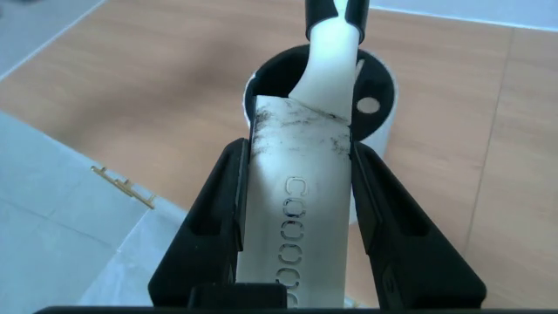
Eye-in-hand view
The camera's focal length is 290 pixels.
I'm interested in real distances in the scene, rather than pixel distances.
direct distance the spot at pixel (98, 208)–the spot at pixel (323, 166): 120.9 cm
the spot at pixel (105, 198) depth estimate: 109.3 cm
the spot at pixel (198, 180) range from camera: 49.1 cm
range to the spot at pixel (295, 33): 69.9 cm
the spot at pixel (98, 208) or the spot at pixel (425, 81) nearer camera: the spot at pixel (425, 81)
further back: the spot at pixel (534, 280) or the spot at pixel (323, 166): the spot at pixel (534, 280)
